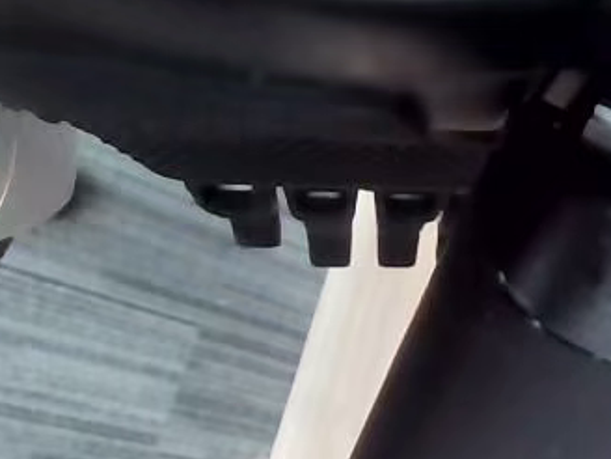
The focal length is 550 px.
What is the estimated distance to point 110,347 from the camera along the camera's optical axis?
58.1 centimetres

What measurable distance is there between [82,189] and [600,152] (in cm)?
59.8

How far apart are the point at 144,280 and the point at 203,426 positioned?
163 mm

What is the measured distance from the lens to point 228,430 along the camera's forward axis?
0.61m

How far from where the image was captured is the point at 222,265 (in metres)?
0.63

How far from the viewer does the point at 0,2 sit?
5.0 cm

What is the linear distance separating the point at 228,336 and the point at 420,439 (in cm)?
59.0

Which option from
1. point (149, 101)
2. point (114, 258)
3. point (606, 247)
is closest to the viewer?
point (606, 247)

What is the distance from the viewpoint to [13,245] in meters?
0.57

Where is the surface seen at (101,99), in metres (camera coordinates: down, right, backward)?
(-0.012, -0.019, -0.063)

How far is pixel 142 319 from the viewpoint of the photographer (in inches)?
23.40

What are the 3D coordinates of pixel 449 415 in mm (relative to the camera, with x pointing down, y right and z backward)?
(16, 12, -46)

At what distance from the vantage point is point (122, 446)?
1.870 ft

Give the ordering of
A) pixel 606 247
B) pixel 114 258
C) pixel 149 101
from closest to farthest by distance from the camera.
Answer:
pixel 606 247 < pixel 149 101 < pixel 114 258

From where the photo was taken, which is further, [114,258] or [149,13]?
[114,258]

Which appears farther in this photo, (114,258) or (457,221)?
(114,258)

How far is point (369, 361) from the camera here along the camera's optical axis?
1.989 ft

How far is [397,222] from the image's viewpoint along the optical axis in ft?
0.41

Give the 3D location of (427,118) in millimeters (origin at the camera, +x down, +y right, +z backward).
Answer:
(-11, 12, -58)

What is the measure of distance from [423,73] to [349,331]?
57.5 centimetres

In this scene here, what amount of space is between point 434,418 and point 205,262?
0.59 meters

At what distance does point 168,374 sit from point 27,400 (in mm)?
122
